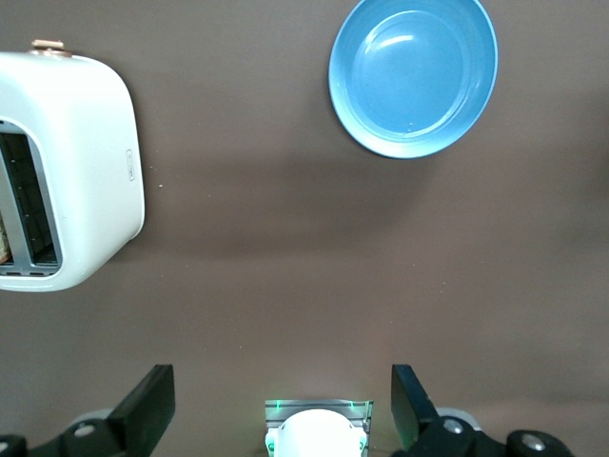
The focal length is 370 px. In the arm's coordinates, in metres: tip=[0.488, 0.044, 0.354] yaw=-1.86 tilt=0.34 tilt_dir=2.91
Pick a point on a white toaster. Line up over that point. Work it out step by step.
White toaster: at (70, 168)
Spot straight below the gripper: (294, 167)
Gap right in the image ≈ -0.199 m
Gap up in the image ≈ 0.044 m
Image right, in the arm's axes = (cos(yaw), sin(yaw)) = (cos(-1.86), sin(-1.86)) = (-0.285, -0.958)
Image up, in the arm's axes = (-sin(yaw), cos(yaw)) = (0.958, -0.285)
Move = gap right · image right + gap up · image up = -0.199 · (-0.285, -0.958) + 0.044 · (0.958, -0.285) = (0.099, 0.178) m
Target = tip + move = (0.488, 0.044) + (0.099, 0.178) = (0.587, 0.222) m
Distance to move = √(0.099² + 0.178²) = 0.204 m
Already lined up (within 0.02 m)? 0.204 ≥ 0.02, so no
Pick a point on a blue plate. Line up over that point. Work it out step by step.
Blue plate: at (413, 62)
Spot straight below the gripper: (294, 167)
Gap right in the image ≈ 0.148 m
Gap up in the image ≈ 0.127 m
Image right, in the arm's axes = (cos(yaw), sin(yaw)) = (cos(-1.86), sin(-1.86)) = (-0.285, -0.958)
Image up, in the arm's axes = (-sin(yaw), cos(yaw)) = (0.958, -0.285)
Move = gap right · image right + gap up · image up = 0.148 · (-0.285, -0.958) + 0.127 · (0.958, -0.285) = (0.079, -0.178) m
Target = tip + move = (0.488, 0.044) + (0.079, -0.178) = (0.567, -0.134) m
Distance to move = √(0.079² + (-0.178)²) = 0.195 m
Already lined up (within 0.02 m)? 0.195 ≥ 0.02, so no
